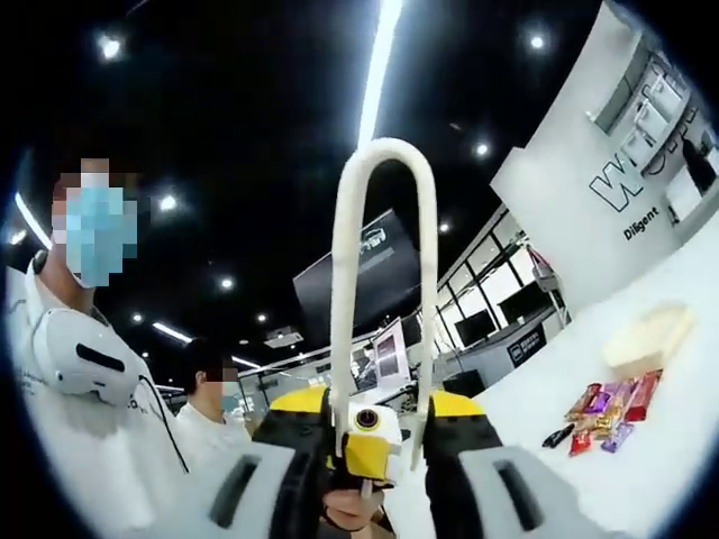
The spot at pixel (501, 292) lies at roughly 371cm from the camera.
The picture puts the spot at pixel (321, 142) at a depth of 200cm.
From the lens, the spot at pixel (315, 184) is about 242cm away.
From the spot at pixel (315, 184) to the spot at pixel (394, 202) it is 119cm.
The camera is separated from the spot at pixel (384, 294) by 91cm.
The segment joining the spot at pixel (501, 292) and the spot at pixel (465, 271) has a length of 99cm.
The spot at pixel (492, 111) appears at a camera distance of 192cm.
